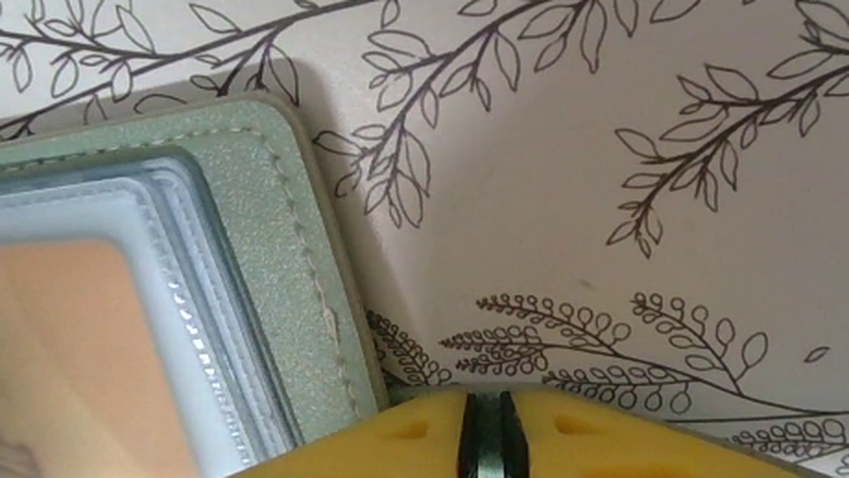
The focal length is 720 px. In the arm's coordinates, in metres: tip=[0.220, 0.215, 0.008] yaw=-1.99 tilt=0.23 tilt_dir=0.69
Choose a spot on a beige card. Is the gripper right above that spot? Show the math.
Beige card: at (37, 442)
Where the gripper would land: (492, 421)
Offset right in the picture ≈ -0.066 m
Offset up in the picture ≈ -0.010 m
Picture right, in the arm's axes = (cos(yaw), sin(yaw)) = (cos(-1.99), sin(-1.99)) = (-0.407, -0.913)
Picture up, in the arm's axes = (-sin(yaw), cos(yaw)) = (0.913, -0.407)
Move = offset right × picture right + offset up × picture up = -0.066 × (-0.407, -0.913) + (-0.010) × (0.913, -0.407) = (0.018, 0.064) m
Target = tip + move = (0.220, 0.215) + (0.018, 0.064) = (0.238, 0.279) m
Distance to move = √(0.018² + 0.064²) = 0.066 m
Lined up (within 0.02 m)? 0.066 ≥ 0.02, so no
